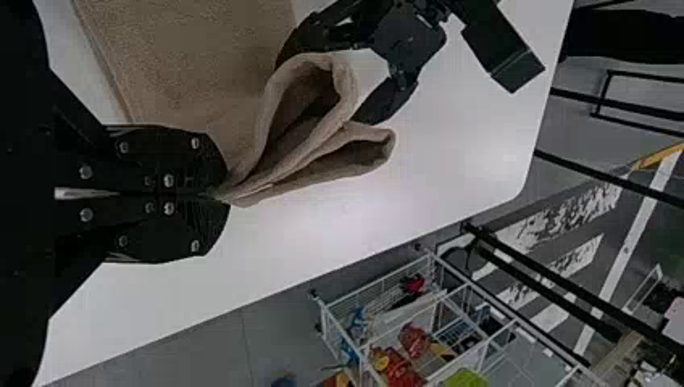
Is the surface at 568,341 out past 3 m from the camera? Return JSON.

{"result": true}

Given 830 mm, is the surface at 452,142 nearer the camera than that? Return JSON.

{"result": true}

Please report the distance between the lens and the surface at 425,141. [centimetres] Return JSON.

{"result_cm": 54.2}

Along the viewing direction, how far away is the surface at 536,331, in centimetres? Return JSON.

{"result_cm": 152.3}

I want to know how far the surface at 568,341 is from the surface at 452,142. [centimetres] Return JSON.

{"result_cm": 536.3}

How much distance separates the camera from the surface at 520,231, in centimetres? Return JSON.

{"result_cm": 261.9}

